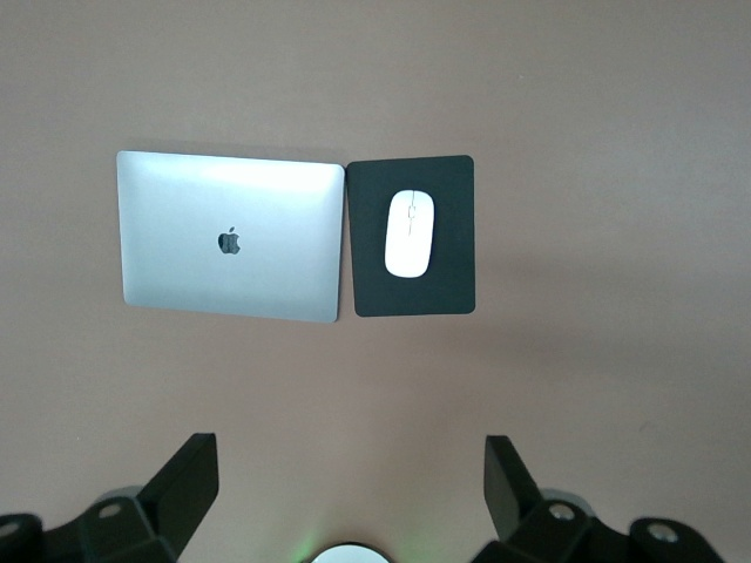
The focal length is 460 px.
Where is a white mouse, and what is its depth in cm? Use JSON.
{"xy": [411, 211], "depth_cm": 58.0}
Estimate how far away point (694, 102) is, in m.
0.552
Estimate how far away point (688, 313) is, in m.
0.606
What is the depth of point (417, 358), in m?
0.639
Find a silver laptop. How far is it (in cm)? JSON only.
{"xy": [225, 235], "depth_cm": 60.9}
